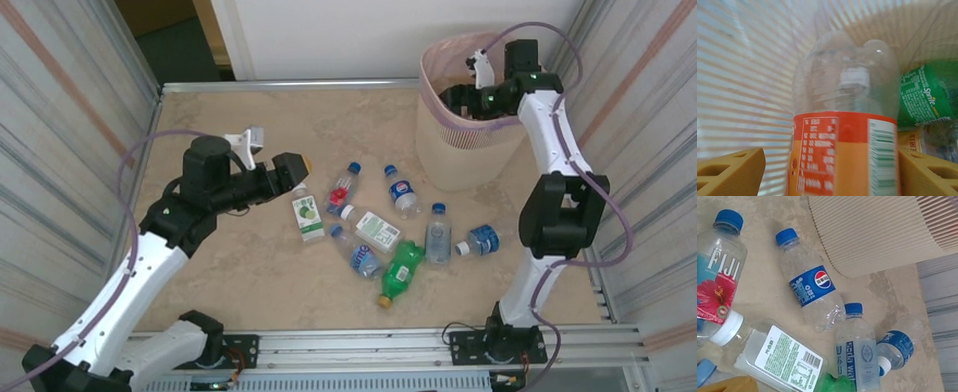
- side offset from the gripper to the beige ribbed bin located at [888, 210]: 32 mm to the right.
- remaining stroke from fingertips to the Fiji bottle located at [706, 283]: 180 mm.
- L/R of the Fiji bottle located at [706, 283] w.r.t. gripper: Left.
